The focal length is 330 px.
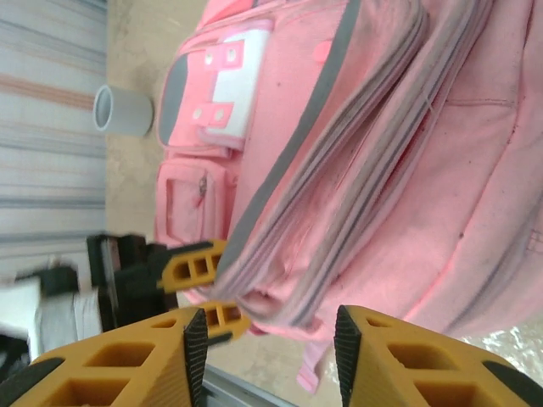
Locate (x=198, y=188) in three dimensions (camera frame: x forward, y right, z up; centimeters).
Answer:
(33.9, -7.6, 1.4)

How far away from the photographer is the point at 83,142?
2.406 feet

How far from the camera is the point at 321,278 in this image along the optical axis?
144 millimetres

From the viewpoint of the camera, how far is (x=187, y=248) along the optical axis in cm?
19.3

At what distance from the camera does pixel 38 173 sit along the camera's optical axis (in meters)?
0.671

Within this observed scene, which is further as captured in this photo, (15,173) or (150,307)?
(15,173)

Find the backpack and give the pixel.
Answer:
(381, 127)

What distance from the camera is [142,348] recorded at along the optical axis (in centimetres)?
7.2

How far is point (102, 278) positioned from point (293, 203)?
118mm

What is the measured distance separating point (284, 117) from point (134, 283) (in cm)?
16.2

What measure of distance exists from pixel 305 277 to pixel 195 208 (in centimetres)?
21.6

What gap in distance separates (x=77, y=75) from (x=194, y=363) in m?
0.827

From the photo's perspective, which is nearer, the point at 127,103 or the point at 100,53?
the point at 127,103

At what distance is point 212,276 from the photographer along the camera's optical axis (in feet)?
0.614

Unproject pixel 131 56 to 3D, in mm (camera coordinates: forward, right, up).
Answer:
(643, -278, 286)

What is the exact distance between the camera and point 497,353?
0.795 ft

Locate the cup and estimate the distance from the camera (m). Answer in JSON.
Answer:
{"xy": [123, 110], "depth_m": 0.534}

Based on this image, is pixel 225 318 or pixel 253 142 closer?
pixel 225 318

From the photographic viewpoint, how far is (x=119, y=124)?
537 mm
